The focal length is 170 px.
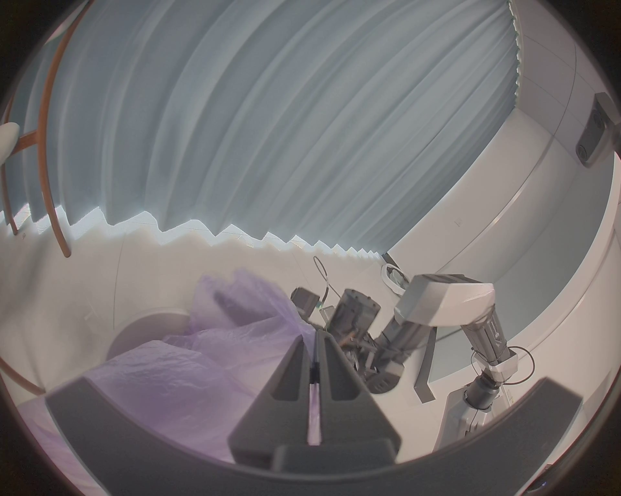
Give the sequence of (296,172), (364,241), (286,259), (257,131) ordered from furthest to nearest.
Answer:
(364,241)
(286,259)
(296,172)
(257,131)

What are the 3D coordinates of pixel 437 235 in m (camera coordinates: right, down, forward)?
(1.434, -0.142, 1.612)

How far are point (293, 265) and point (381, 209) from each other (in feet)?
2.405

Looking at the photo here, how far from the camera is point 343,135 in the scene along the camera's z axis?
24.48 inches

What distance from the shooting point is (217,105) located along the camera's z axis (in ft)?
1.078

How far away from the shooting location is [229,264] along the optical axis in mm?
638

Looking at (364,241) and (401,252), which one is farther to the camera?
(401,252)

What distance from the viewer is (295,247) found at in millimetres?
1012

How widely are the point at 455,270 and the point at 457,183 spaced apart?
0.993 metres

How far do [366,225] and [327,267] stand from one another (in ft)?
1.460

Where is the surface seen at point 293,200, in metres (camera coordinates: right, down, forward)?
(-0.080, -0.231, 0.781)

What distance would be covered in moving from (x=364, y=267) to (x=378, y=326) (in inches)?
22.96

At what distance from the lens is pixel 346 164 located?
0.690 metres

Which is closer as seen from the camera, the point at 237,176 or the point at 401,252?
the point at 237,176

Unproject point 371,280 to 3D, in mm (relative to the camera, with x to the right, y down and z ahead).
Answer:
(509, 270, 1344)

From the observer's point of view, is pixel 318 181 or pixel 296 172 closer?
pixel 296 172

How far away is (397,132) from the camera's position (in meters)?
0.690

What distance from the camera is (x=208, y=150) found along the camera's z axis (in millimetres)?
436

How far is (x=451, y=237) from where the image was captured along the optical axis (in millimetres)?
1510

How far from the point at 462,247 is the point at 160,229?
238.5 centimetres

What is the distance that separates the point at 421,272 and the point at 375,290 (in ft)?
2.842

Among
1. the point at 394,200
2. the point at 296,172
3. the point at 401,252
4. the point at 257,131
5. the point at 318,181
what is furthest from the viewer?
the point at 401,252

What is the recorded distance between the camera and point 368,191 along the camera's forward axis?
95.0cm
